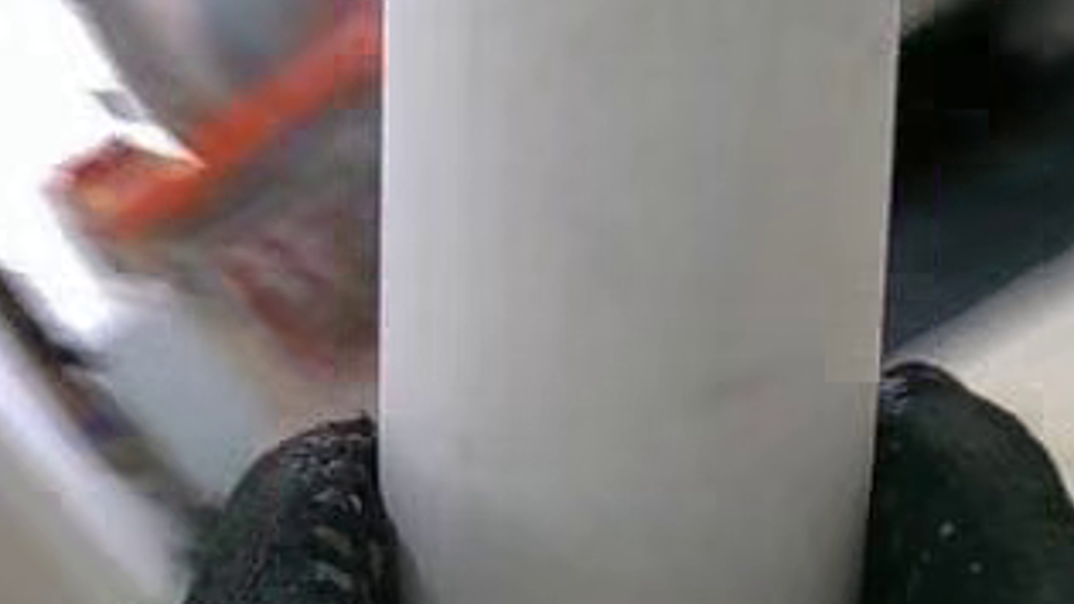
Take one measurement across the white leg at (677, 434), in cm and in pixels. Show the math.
True size ≈ 2.9 cm
Edges: (385, 426), (872, 440)
Size in pixels = √((872 − 385)² + (440 − 426)²) = 487 px
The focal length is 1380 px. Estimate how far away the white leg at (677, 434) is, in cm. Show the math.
Distance = focal length × true size / size in pixels = 1380 × 2.9 / 487 = 8.2 cm
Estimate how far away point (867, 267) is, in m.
0.079
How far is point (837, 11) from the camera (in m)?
0.073
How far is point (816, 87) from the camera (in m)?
0.073
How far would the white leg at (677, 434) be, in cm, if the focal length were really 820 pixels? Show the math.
Distance = focal length × true size / size in pixels = 820 × 2.9 / 487 = 4.9 cm
